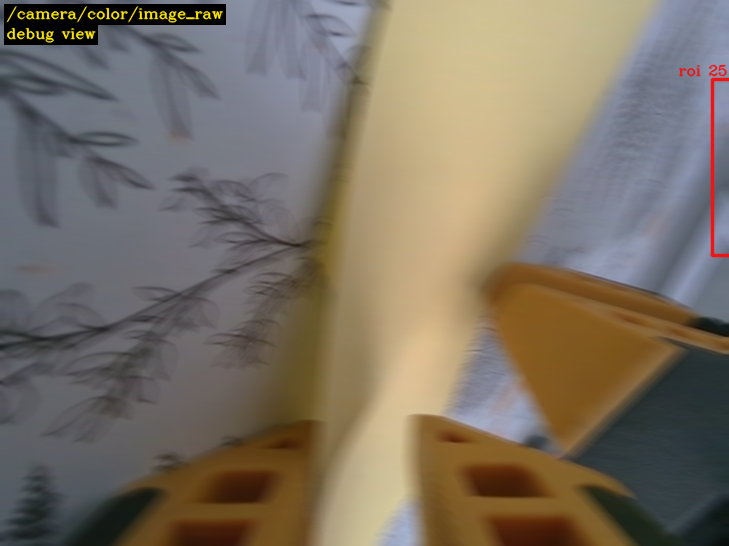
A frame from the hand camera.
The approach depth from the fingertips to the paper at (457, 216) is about 1.1 inches.
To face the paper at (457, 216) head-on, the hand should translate 0.8 inches right and 1.5 inches up.
